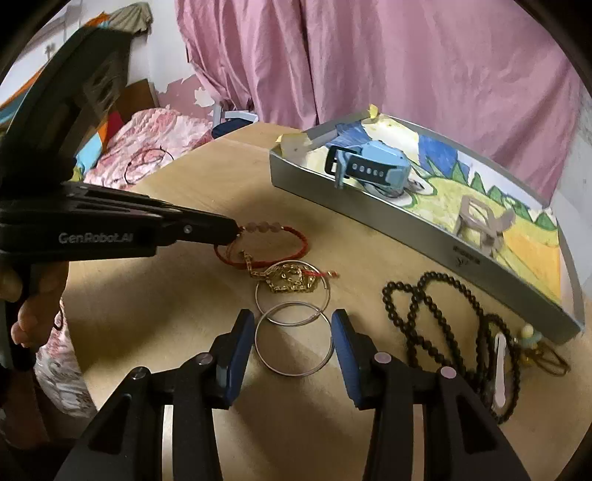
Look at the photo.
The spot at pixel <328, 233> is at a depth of 174 millimetres.
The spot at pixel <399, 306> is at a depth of 132 millimetres.
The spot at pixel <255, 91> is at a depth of 603 millimetres.
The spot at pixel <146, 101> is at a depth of 1548 millimetres.
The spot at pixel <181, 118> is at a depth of 1254 millimetres.
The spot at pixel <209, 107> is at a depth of 1304 millimetres.
